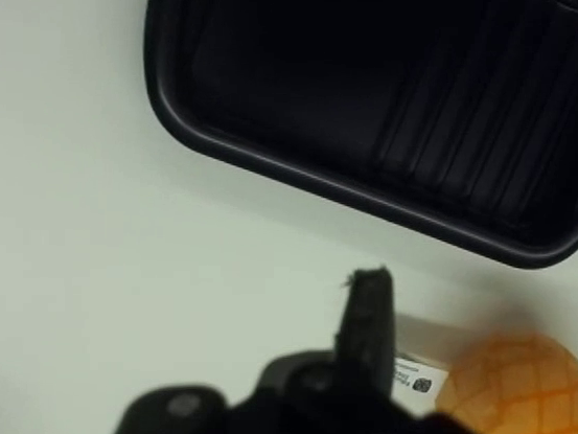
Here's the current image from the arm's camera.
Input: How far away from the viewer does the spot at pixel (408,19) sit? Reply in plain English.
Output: The range from the camera to the spot at pixel (408,19) is 37.9 centimetres.
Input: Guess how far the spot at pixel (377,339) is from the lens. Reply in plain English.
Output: The distance between the lens and the spot at pixel (377,339) is 13.2 centimetres.
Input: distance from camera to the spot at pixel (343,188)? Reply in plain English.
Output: The distance between the lens and the spot at pixel (343,188) is 38.5 centimetres.
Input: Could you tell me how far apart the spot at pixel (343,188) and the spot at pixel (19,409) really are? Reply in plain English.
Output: The distance of the spot at pixel (343,188) from the spot at pixel (19,409) is about 20.3 centimetres.
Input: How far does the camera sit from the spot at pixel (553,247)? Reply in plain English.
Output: The estimated depth of the spot at pixel (553,247) from the camera is 39.3 centimetres.
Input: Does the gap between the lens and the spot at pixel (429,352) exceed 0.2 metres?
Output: yes
